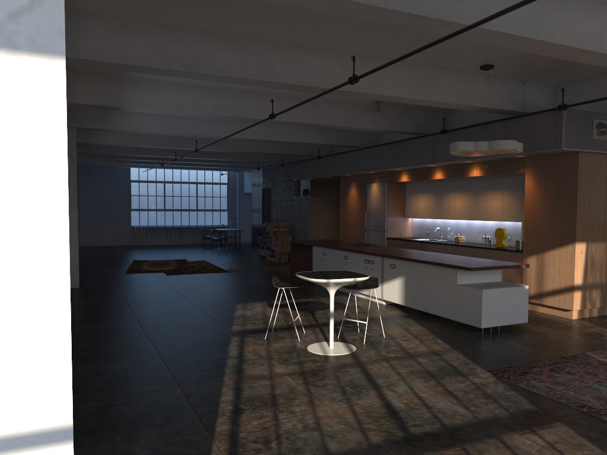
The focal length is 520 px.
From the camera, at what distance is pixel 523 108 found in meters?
9.06

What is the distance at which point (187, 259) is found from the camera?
17.8m

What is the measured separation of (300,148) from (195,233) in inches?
414

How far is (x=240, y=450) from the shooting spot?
385cm

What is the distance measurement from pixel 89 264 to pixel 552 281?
13213 mm

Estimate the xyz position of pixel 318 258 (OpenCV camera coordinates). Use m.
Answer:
(-0.17, 0.44, 12.12)

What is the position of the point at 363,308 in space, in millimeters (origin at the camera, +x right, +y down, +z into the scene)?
(672, 1242, 9308)

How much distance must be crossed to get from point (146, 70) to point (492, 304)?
558cm

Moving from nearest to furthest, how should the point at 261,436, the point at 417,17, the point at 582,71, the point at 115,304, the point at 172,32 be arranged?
the point at 261,436 < the point at 417,17 < the point at 172,32 < the point at 582,71 < the point at 115,304

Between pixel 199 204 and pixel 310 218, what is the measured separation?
10.8m

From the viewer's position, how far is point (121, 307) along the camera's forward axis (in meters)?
9.25

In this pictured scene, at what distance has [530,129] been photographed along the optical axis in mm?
8583

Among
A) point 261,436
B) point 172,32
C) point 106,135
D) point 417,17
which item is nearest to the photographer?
point 261,436

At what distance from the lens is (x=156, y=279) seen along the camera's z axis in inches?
508

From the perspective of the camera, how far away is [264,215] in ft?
65.9

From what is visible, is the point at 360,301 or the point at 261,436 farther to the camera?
the point at 360,301

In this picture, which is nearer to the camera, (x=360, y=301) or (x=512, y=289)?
(x=512, y=289)

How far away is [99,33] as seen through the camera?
6.07 metres

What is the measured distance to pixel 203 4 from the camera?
5.66 meters

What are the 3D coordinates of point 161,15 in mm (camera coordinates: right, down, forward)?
(-1877, -2556, 5989)

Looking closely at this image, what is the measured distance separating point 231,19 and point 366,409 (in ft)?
15.0

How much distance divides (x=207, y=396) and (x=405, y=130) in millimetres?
8110

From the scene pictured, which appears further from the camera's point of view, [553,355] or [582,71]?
[582,71]
